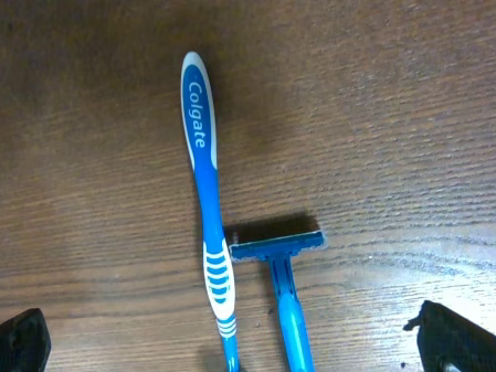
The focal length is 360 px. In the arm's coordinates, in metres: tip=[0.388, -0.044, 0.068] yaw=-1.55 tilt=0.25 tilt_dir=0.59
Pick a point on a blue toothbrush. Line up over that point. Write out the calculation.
Blue toothbrush: pixel (193, 115)
Where the gripper would land: (239, 244)
Error right in the image ≈ -0.020 m
Error up in the image ≈ 0.055 m
Image right, in the arm's axes = (cos(yaw), sin(yaw)) = (cos(-1.55), sin(-1.55)) = (0.021, -1.000)
Image up, in the arm's axes = (-sin(yaw), cos(yaw)) = (1.000, 0.021)
Move = error right × image right + error up × image up = -0.020 × (0.021, -1.000) + 0.055 × (1.000, 0.021) = (0.055, 0.021) m
Target = tip + move = (0.388, -0.044) + (0.055, 0.021) = (0.443, -0.023) m
Distance to move = √(0.055² + 0.021²) = 0.059 m
Lined up before moving (within 0.02 m)? 0.059 ≥ 0.02, so no
